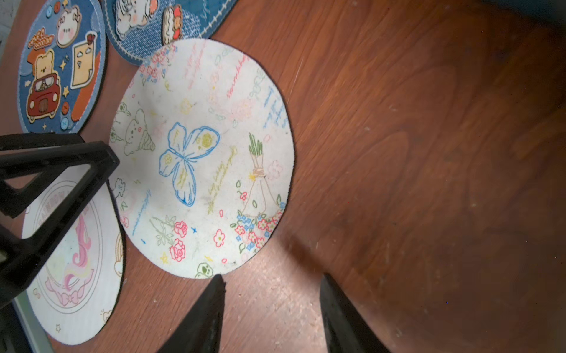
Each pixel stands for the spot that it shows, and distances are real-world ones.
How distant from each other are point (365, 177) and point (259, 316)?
0.347 ft

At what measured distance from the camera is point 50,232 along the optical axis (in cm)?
12.6

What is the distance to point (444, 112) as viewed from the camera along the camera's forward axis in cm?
9.8

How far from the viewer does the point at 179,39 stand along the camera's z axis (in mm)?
158

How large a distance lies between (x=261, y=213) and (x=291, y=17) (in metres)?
0.120

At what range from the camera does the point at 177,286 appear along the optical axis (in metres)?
0.153

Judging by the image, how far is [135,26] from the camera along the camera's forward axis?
176mm

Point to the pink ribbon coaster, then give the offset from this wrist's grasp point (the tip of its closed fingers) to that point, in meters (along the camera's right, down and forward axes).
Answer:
(77,259), offset (-0.196, 0.029, 0.100)

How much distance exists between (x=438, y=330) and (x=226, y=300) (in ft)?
0.398

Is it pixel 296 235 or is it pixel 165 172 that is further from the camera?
pixel 165 172

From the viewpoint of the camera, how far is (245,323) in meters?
0.132

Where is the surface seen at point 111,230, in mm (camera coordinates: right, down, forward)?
(-146, 47, 178)

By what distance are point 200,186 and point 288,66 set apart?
99 millimetres

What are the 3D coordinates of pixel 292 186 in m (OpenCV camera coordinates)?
(0.011, 0.007, 0.124)

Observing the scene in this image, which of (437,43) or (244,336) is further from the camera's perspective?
(244,336)

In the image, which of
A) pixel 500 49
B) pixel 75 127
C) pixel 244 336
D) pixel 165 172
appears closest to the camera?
pixel 500 49

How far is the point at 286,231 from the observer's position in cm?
12.5

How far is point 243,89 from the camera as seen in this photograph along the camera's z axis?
13.7 cm
